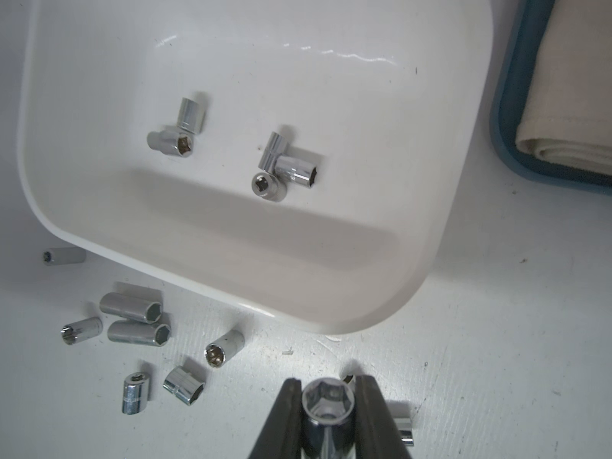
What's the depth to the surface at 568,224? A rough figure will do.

About 0.15m

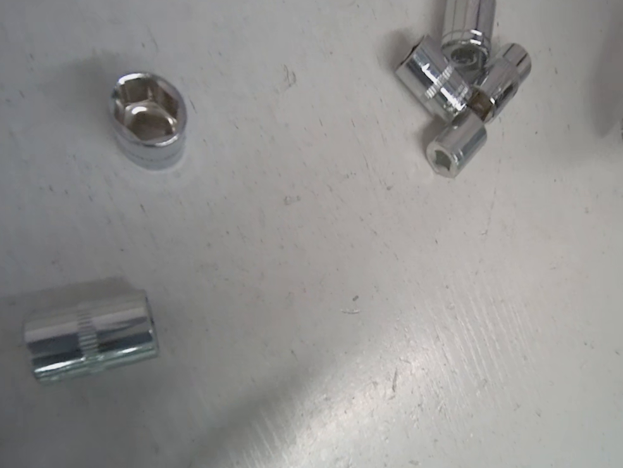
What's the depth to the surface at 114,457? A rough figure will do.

About 0.13m

